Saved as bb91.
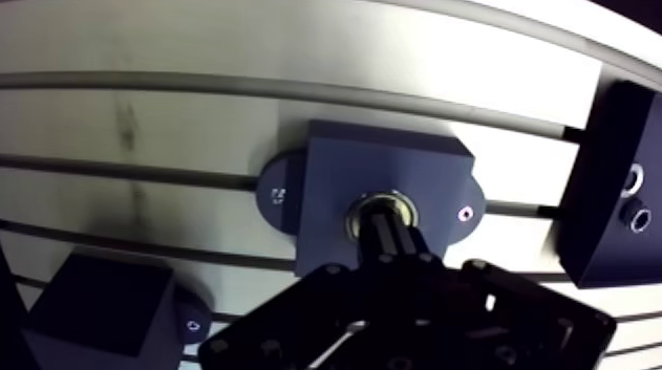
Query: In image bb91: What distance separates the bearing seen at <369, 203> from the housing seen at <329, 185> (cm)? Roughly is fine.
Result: ~2 centimeters
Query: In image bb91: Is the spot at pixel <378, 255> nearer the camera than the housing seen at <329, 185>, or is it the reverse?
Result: the spot at pixel <378, 255>
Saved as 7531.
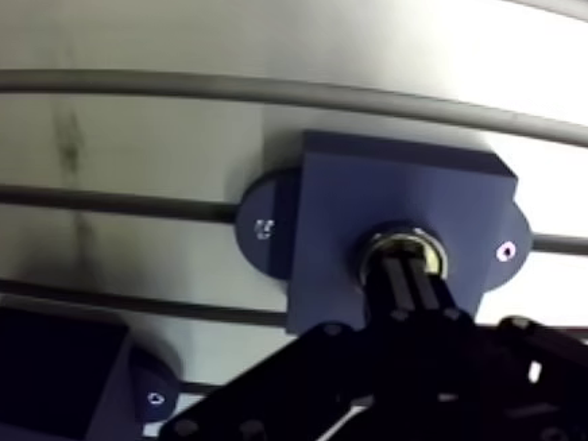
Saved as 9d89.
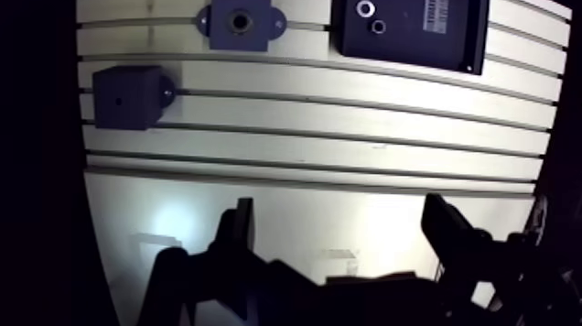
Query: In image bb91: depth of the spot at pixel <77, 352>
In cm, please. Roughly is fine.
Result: ~16 centimeters
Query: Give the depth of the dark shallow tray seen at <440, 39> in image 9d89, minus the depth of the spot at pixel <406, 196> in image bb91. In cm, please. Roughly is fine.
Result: 26 centimeters
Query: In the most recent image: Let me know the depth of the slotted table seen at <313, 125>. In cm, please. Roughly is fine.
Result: ~49 centimeters
